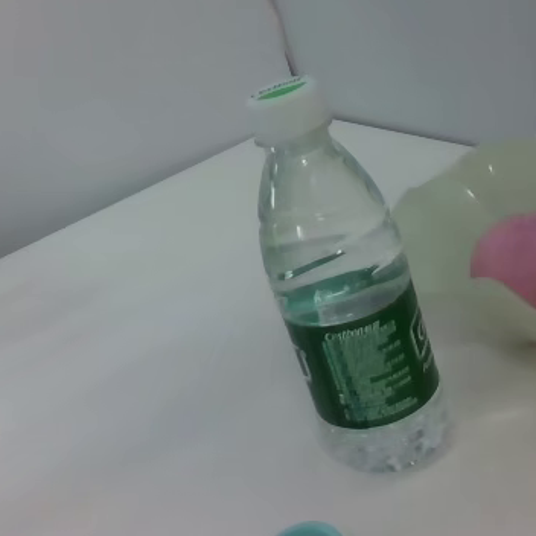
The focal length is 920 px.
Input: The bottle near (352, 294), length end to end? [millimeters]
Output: Around 180 millimeters long.
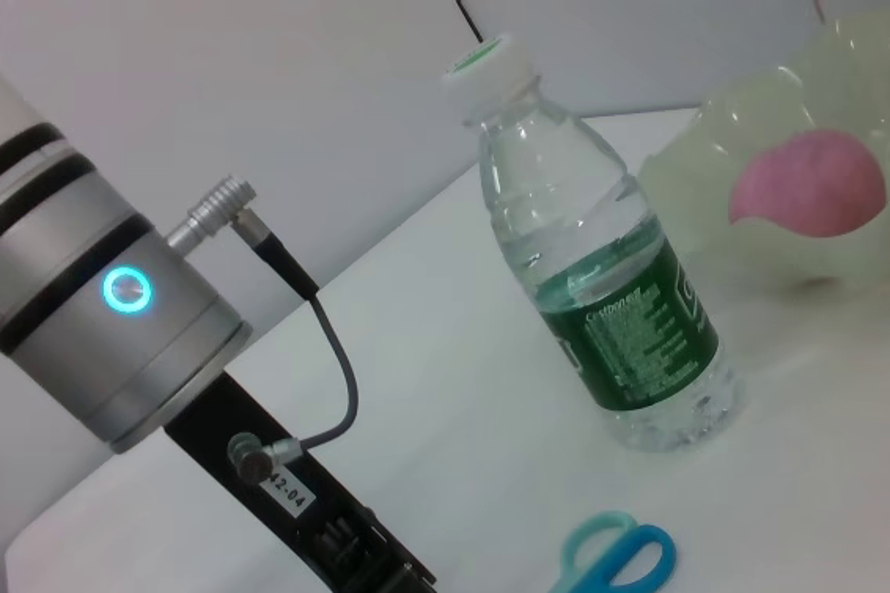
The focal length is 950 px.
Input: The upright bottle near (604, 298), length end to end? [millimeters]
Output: Around 181 millimeters long.
